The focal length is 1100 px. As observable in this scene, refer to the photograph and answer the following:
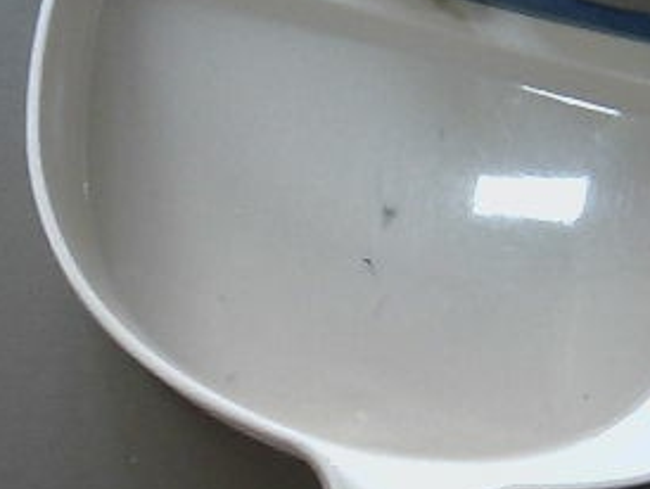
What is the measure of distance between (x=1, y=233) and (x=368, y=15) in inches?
5.30

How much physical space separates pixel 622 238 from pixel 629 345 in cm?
3.4

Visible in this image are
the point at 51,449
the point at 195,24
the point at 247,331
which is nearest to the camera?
the point at 51,449

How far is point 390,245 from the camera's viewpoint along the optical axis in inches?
13.07

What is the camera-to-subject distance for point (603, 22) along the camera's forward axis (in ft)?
1.239

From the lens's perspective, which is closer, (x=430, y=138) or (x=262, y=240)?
(x=262, y=240)

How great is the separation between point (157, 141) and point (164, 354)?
6.5 centimetres

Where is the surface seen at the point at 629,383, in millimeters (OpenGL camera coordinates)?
(91, -42, -332)

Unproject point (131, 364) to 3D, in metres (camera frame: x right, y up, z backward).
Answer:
(-0.054, -0.033, -0.305)

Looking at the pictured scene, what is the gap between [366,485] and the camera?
0.252 meters

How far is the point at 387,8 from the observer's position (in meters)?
0.361

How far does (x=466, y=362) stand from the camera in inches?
12.76

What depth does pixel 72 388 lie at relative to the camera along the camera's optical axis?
300 mm

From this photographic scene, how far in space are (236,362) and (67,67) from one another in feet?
0.319

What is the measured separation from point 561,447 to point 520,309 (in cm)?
4.2

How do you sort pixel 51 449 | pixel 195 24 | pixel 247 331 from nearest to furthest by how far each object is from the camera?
pixel 51 449
pixel 247 331
pixel 195 24

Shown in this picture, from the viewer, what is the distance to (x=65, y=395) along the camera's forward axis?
11.78 inches

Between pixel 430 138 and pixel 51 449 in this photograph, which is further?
pixel 430 138

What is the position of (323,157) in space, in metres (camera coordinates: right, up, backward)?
(-0.001, 0.026, -0.337)

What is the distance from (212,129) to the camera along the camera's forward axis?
0.333 metres

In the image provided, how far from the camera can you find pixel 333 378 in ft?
1.031

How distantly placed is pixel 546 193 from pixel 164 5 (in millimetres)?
130
